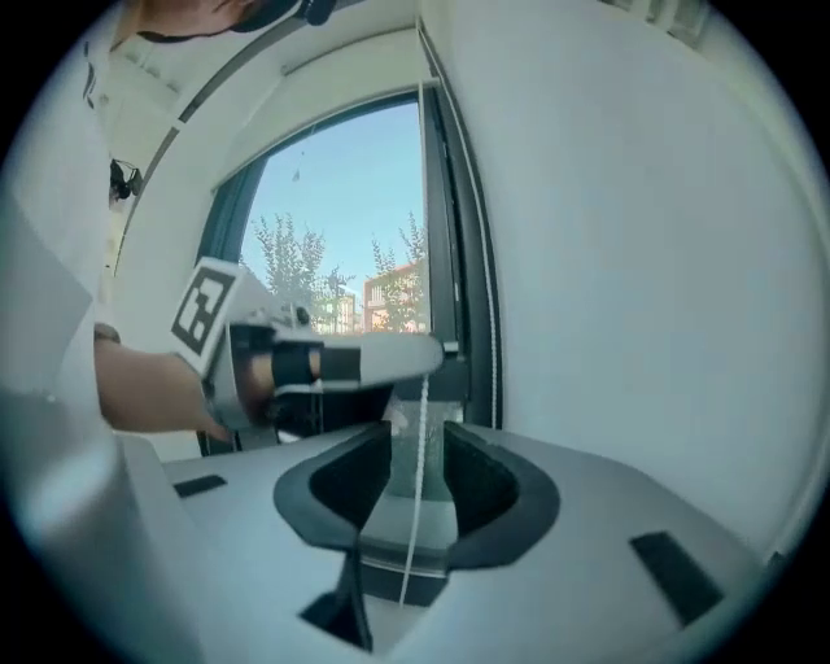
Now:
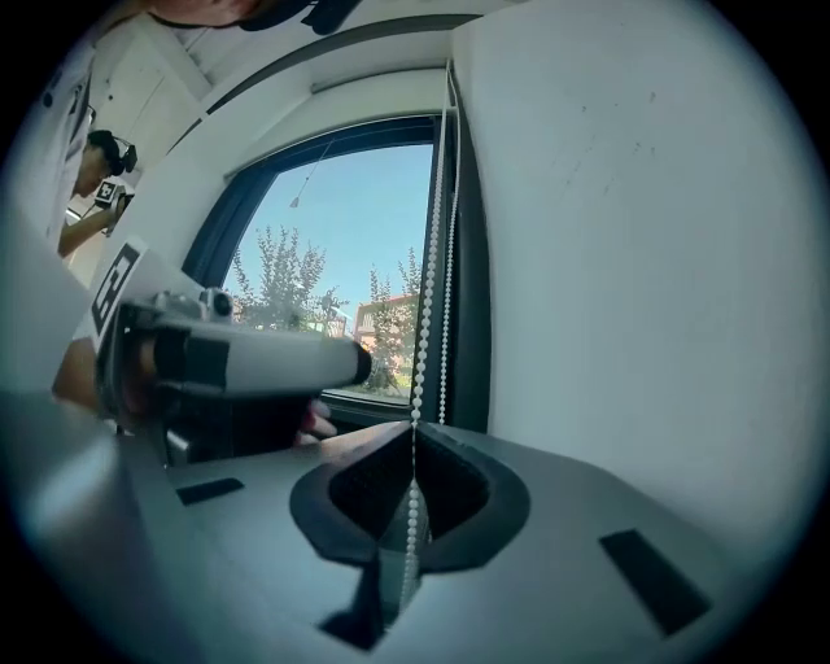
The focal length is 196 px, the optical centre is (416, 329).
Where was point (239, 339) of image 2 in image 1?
moved
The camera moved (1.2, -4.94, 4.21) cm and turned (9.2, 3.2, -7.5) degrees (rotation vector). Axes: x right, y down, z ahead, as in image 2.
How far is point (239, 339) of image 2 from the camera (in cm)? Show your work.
Same point in image 1: it moved, so can't triangulate
Estimated depth ≈ 6.1 cm
